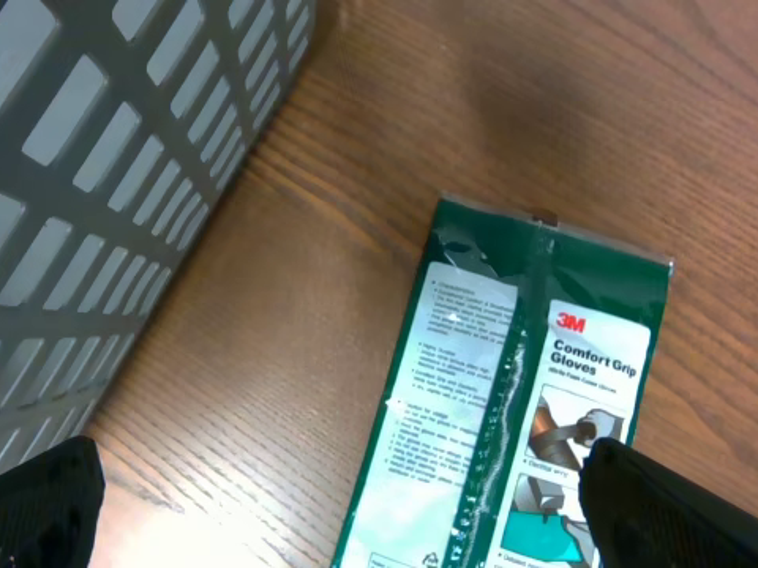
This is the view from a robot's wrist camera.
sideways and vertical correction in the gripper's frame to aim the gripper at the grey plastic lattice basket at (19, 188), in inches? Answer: 3.0 in left / 1.5 in up
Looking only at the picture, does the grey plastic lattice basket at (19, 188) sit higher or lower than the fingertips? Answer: Higher
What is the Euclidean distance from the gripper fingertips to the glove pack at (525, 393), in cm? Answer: About 20.5 cm
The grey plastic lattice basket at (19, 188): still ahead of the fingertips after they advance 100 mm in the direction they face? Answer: No
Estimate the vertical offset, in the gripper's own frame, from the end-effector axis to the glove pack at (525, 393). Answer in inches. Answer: 3.9 in down
